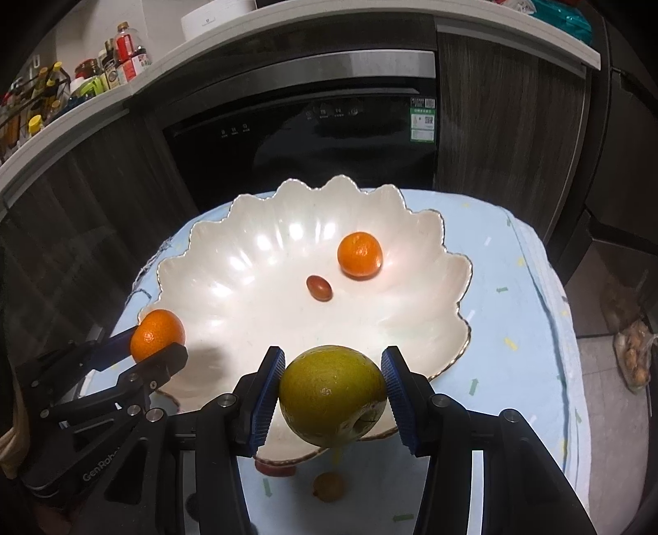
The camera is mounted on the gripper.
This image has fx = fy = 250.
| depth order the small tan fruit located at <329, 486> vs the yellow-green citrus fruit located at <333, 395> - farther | small tan fruit |
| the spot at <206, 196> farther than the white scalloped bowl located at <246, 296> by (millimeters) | 305 |
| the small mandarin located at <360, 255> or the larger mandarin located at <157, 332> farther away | small mandarin |
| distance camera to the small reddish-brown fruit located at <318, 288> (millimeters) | 236 |
